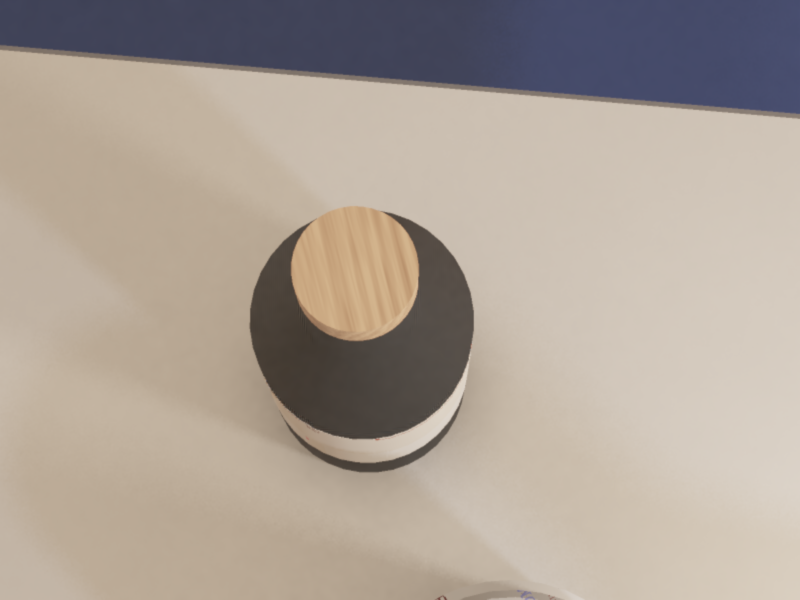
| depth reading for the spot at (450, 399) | 81.7 cm |
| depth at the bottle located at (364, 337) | 70.7 cm |
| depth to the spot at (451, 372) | 78.1 cm |
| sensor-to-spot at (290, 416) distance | 82.7 cm |
